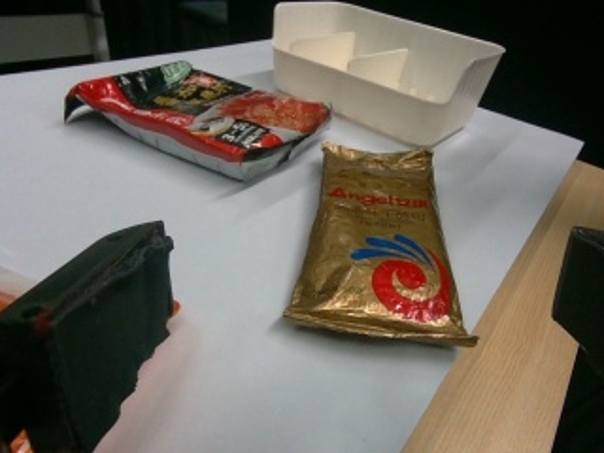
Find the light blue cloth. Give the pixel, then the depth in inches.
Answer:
I can't spot any light blue cloth.
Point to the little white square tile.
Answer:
I can't spot any little white square tile.
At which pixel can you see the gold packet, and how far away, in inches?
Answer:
<378, 250>, 9.1 in
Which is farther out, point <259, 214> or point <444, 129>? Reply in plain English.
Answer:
I'd go with point <444, 129>.
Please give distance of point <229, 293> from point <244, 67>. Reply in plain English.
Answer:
About 16.3 in, straight-line.
